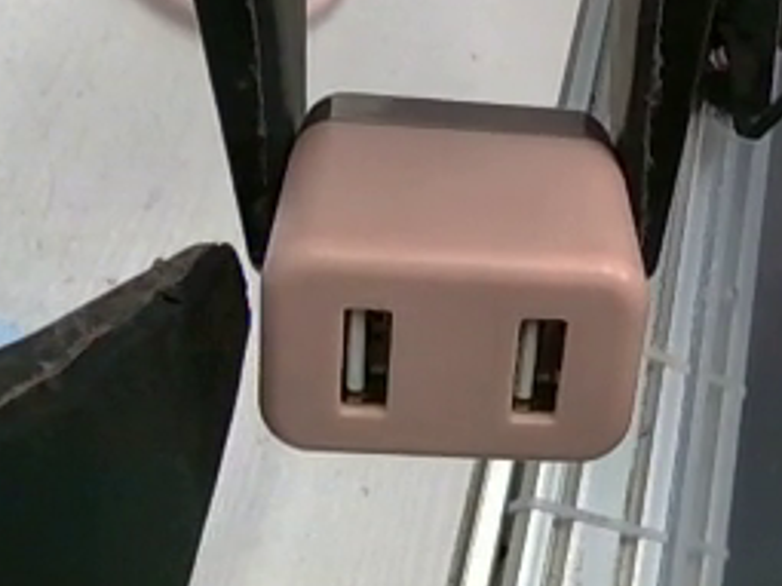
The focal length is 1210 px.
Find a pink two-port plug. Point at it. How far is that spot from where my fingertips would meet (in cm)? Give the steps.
Where the fingertips would meet: at (522, 276), depth ≈ 14.9 cm
Pink two-port plug: at (449, 335), depth ≈ 12.3 cm
Forward = object depth − fingertip depth = 12.3 − 14.9 = -2.6 cm
Right of the fingertips ≈ -0.7 cm
Down from the fingertips ≈ 0.3 cm
Distance = √(forward² + right² + down²) = √((-2.6)² + (-0.7)² + 0.3²) = 2.7 cm
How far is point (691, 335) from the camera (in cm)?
49.1
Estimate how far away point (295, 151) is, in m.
0.14
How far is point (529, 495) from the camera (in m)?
0.42
